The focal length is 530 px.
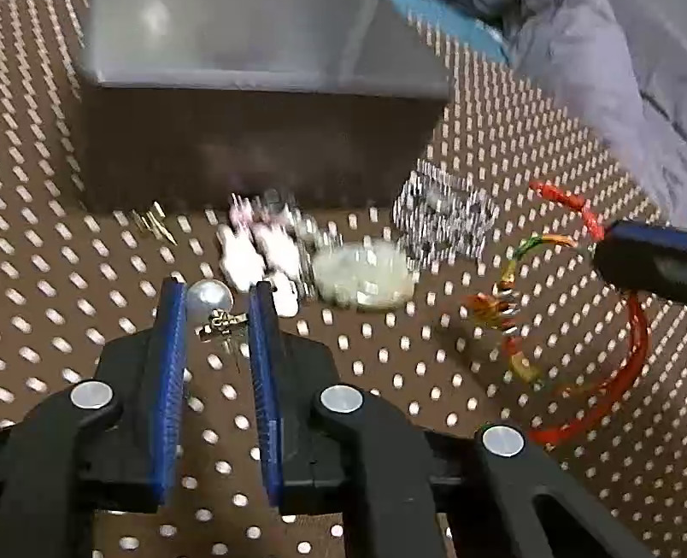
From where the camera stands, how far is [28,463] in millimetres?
62

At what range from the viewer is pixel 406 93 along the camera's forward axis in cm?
18.8

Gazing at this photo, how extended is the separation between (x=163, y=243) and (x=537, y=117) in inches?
10.97

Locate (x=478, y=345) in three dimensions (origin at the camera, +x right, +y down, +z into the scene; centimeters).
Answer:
(5.8, 2.9, 21.8)

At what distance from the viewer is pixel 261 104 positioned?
0.559 ft

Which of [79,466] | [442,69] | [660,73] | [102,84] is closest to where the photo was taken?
[79,466]

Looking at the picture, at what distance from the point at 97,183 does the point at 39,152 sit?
0.154ft

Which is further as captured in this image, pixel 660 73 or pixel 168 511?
pixel 660 73

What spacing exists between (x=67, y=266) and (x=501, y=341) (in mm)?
178

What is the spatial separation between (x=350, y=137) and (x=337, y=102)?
0.065 feet

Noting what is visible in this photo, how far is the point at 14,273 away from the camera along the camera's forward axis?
0.542ft

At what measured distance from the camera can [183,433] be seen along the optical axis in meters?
0.159

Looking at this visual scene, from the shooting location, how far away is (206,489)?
15.1 cm

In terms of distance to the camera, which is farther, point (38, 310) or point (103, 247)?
point (103, 247)

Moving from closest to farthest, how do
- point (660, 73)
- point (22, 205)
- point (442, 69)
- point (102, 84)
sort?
point (102, 84) → point (22, 205) → point (442, 69) → point (660, 73)

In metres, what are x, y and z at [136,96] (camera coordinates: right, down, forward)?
(-0.065, -0.057, 0.151)

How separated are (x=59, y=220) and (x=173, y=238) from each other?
0.046 m

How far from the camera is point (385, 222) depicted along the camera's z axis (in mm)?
240

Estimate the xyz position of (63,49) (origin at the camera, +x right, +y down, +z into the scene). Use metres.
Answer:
(-0.149, -0.122, 0.236)

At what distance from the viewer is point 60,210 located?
0.186 meters

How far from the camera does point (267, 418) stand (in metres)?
0.089

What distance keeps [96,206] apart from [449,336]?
0.151 meters

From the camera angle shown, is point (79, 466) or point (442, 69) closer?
point (79, 466)
